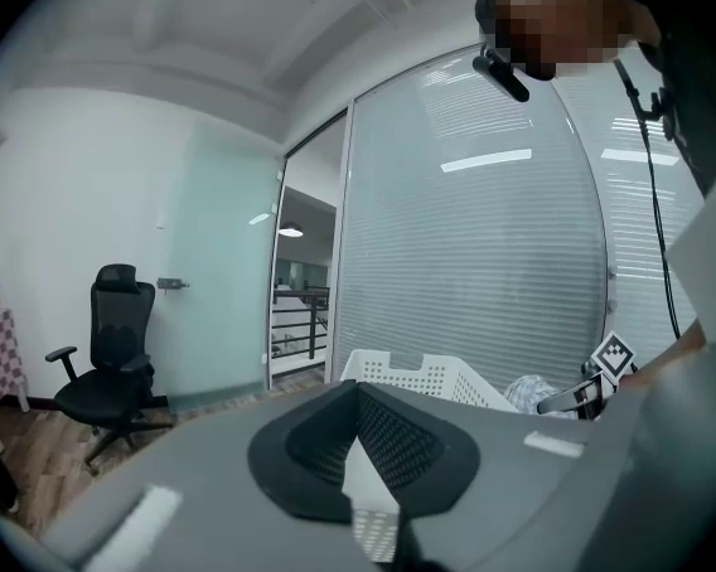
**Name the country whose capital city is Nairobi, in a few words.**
Kenya

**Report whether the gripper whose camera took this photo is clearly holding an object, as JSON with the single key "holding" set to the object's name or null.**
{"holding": null}

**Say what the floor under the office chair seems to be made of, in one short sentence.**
The floor seems to be made of wood or wood-look planks.

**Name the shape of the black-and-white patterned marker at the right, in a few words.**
Square, tilted like a diamond

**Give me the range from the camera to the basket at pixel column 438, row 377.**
~40.6 cm

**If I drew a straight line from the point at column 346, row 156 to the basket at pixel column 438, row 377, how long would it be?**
~122.0 cm

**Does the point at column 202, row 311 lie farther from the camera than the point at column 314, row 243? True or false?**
False

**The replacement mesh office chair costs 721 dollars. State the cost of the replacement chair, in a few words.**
721 dollars

